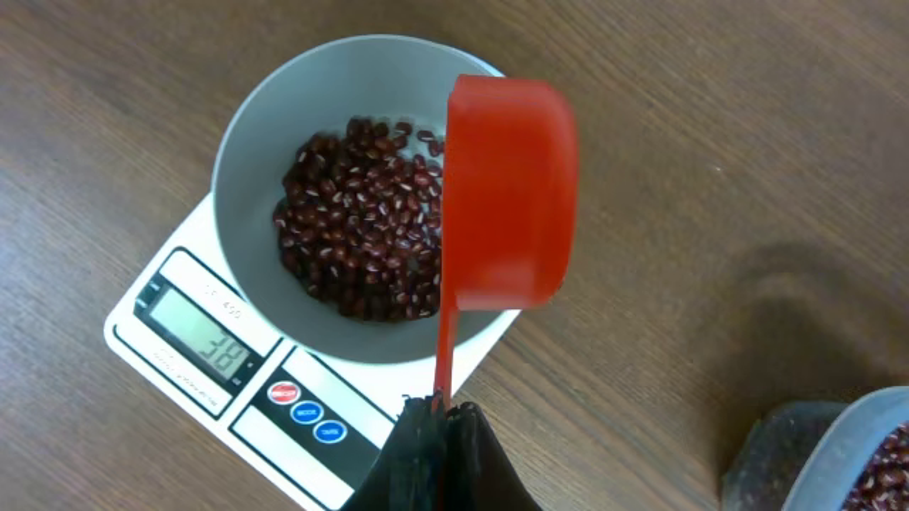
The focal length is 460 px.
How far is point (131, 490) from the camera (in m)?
0.230
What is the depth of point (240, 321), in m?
0.220
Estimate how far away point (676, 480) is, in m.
0.246
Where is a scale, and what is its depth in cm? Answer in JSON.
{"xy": [301, 409], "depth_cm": 22.0}
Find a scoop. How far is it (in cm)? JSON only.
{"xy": [509, 198], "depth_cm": 9.2}
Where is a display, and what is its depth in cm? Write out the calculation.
Pixel: (175, 312)
Edge pixels: (159, 298), (237, 366)
Size in the image = √((237 − 159)² + (366 − 298)²) = 103 px
Real size ≈ 5.0 cm
Distance = focal length × real size ÷ size in the image = 460 × 5.0 ÷ 103 = 22.3 cm
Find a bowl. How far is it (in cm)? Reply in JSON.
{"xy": [367, 75], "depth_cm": 18.4}
